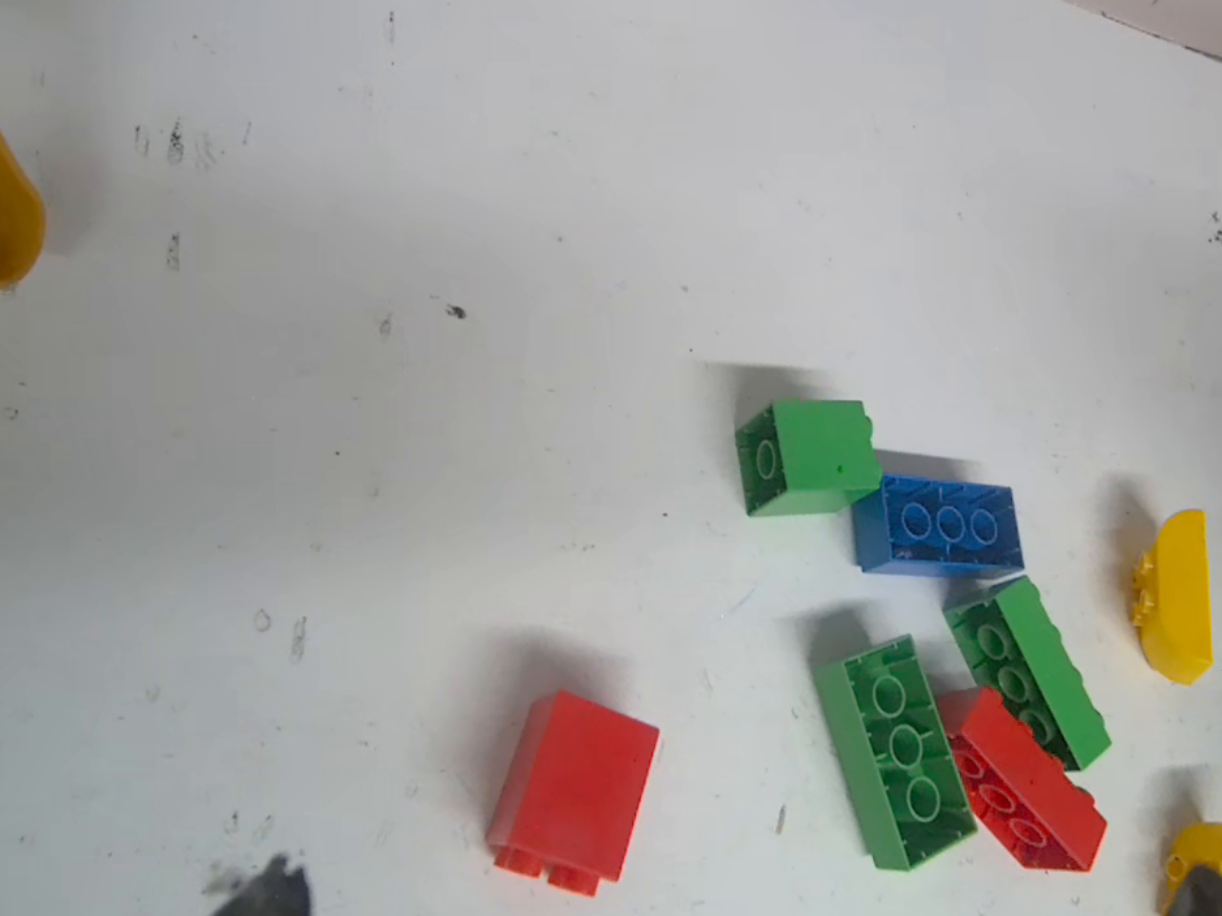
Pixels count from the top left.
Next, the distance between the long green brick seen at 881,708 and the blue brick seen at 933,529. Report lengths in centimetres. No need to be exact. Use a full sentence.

distance from the long green brick seen at 881,708 to the blue brick seen at 933,529 is roughly 7 centimetres

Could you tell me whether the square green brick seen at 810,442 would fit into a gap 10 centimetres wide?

yes

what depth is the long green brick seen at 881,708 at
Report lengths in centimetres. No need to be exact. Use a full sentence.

The z-distance from the camera to the long green brick seen at 881,708 is 31 centimetres.

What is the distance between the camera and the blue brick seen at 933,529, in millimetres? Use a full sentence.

From the lens, the blue brick seen at 933,529 is about 333 millimetres away.

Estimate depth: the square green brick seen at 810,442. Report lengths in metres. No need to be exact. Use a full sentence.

The square green brick seen at 810,442 is at a depth of 0.31 metres.

